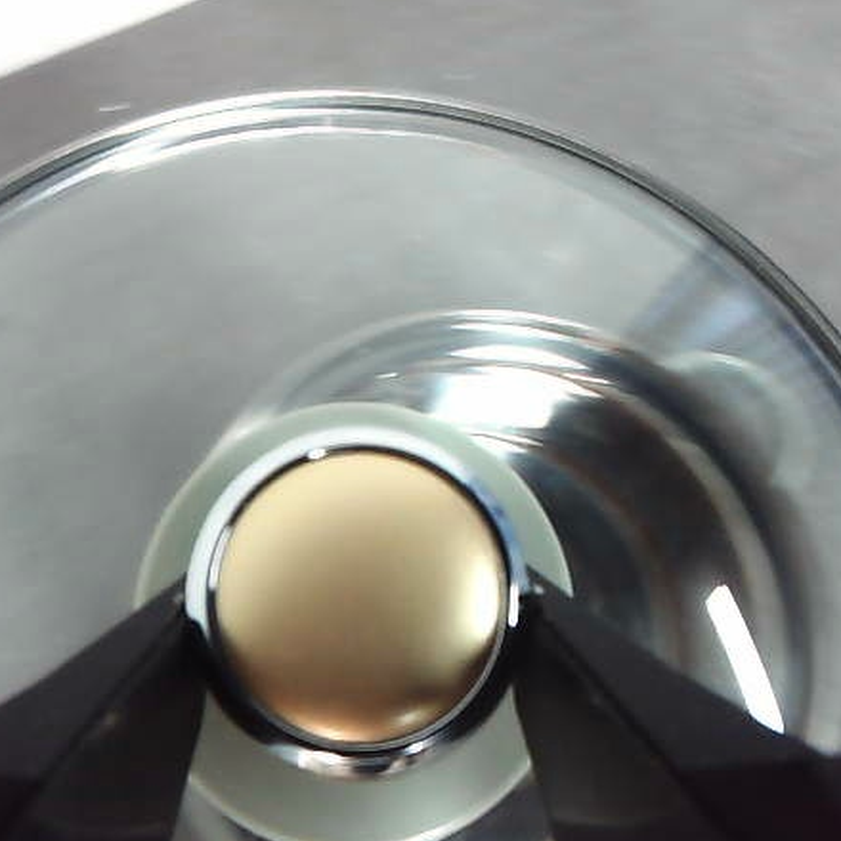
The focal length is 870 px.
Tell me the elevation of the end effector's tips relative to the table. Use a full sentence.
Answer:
The tool tip's height over the table is 32.1 centimeters.
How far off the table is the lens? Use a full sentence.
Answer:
The camera is 45.5 centimeters above the table.
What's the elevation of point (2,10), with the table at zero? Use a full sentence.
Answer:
Point (2,10) is 5.4 centimeters above the table.
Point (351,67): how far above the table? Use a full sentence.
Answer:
Measured up from the table, point (351,67) is at 0.0 centimeters.
